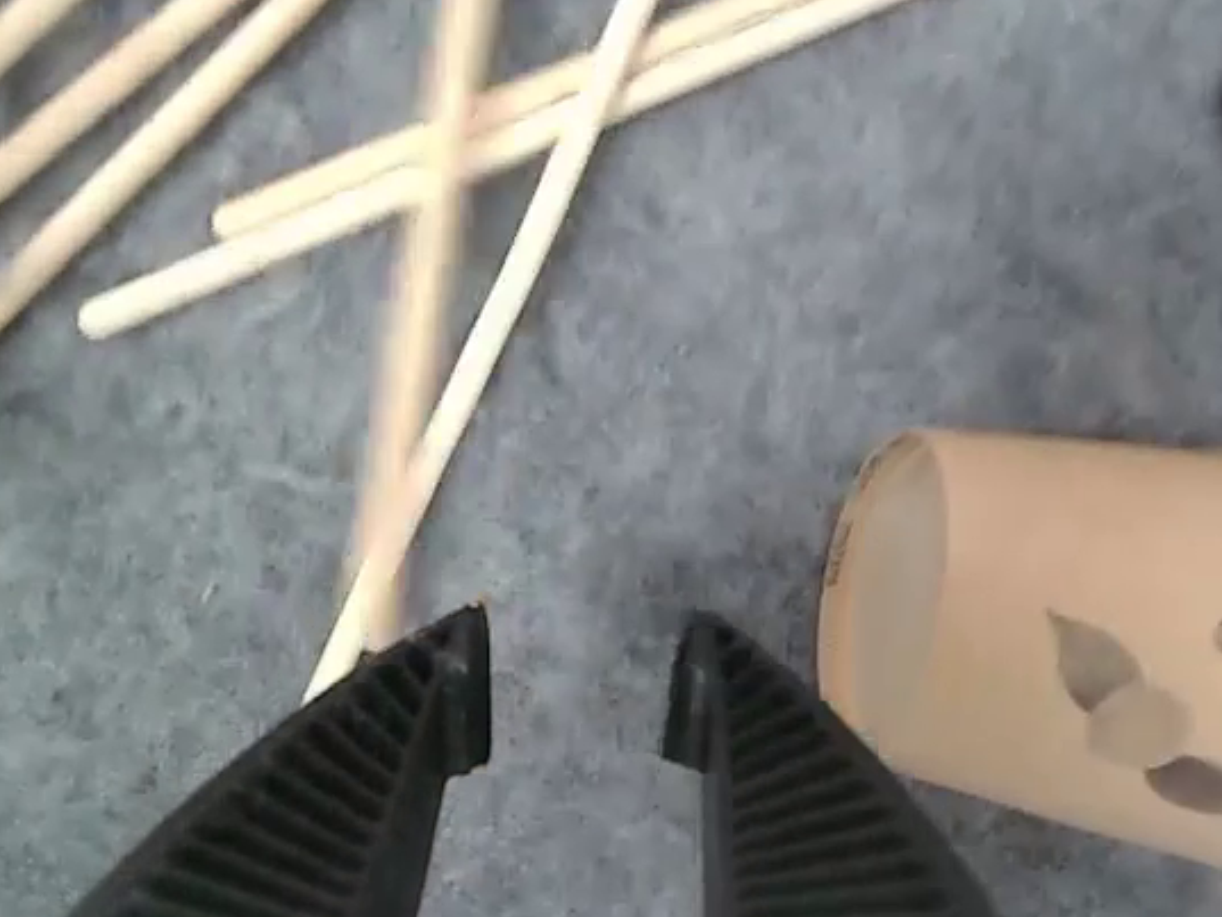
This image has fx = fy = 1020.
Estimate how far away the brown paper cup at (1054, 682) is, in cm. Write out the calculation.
Actual span ≈ 5.7 cm
Opposite edges: (1042, 815), (1076, 443)
Span in the image = √((1076 − 1042)² + (815 − 443)²) = 374 px
Distance = focal length × actual span ÷ span in the image = 1020 × 5.7 ÷ 374 = 15.5 cm
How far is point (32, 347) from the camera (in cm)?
16.4
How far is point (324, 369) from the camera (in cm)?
17.1
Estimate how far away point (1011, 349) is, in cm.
19.1
